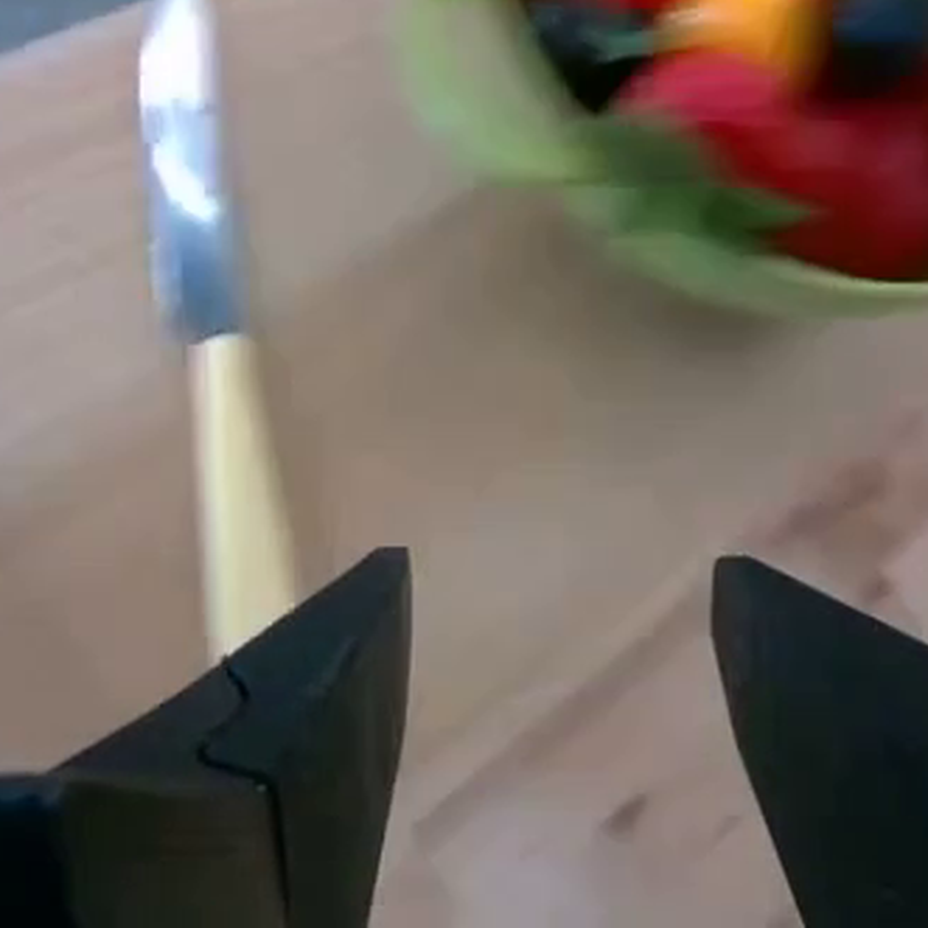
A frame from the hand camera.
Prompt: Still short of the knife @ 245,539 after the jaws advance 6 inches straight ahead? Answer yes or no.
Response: no

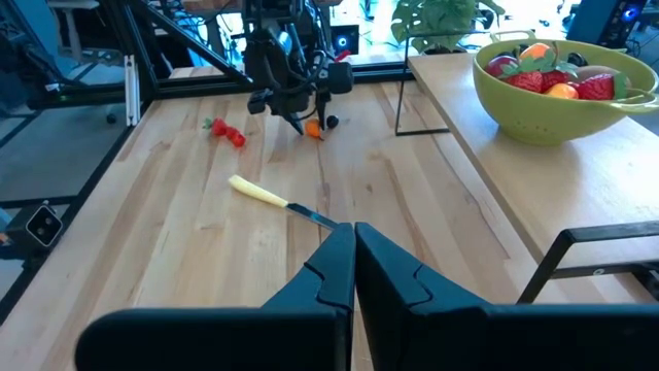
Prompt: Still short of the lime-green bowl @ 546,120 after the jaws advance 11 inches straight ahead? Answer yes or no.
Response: no

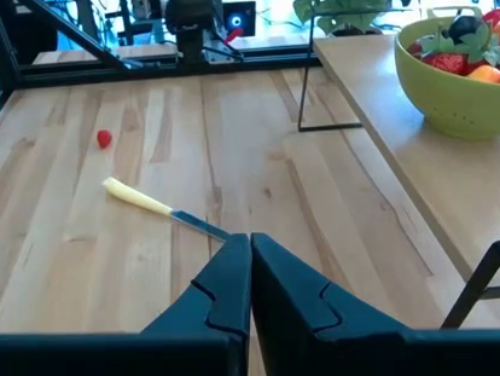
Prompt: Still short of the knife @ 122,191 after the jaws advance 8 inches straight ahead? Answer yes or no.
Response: yes

